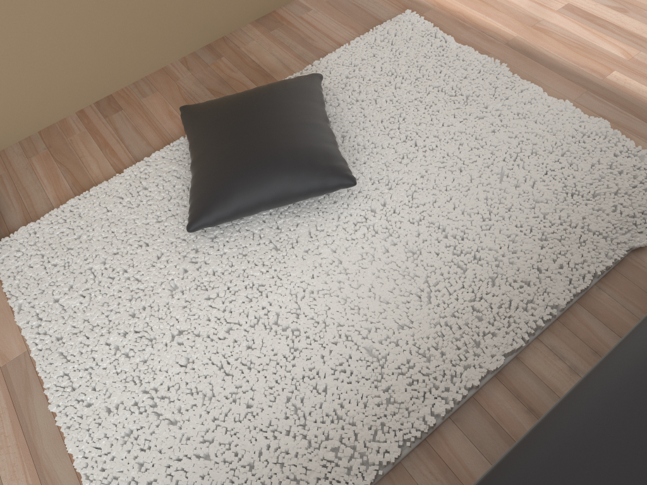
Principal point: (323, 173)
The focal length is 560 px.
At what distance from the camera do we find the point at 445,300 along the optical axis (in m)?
1.63

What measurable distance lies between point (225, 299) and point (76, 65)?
4.12 feet

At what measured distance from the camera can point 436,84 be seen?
88.0 inches

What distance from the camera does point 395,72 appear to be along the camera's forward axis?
7.59ft

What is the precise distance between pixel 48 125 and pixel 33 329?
1.01m

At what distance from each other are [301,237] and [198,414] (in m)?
0.61

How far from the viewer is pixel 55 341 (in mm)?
1691

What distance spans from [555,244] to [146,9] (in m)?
1.85

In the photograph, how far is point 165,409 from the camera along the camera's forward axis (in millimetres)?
1515

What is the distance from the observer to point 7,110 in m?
2.25

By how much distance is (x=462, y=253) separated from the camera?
1731mm

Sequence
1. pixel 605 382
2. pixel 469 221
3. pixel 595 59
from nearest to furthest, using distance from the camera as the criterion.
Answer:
1. pixel 605 382
2. pixel 469 221
3. pixel 595 59

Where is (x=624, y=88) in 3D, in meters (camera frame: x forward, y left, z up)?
(2.15, -1.17, 0.33)

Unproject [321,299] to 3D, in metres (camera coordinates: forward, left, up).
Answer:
(1.68, 0.00, -0.38)

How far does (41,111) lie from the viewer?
7.67 feet

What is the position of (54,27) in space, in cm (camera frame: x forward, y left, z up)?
(217, 105, 57)

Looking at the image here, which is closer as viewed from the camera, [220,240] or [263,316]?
[263,316]

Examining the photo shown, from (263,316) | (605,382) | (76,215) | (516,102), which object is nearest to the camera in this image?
(605,382)

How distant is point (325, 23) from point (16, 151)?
1.47 m

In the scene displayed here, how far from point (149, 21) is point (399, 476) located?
6.49 feet

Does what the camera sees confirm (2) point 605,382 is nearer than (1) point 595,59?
Yes

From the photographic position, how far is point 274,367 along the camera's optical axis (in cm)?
156

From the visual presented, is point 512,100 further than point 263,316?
Yes
